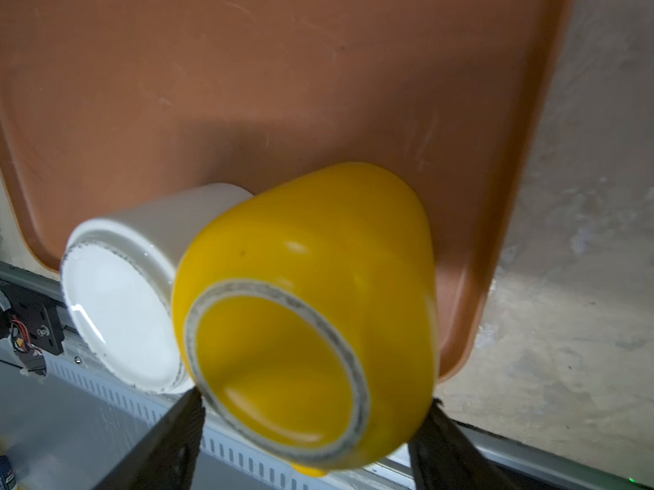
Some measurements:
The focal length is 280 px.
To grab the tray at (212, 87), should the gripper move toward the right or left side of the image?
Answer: left
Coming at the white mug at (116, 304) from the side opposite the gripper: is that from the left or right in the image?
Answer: left
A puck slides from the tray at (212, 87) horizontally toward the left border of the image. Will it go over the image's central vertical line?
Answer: no
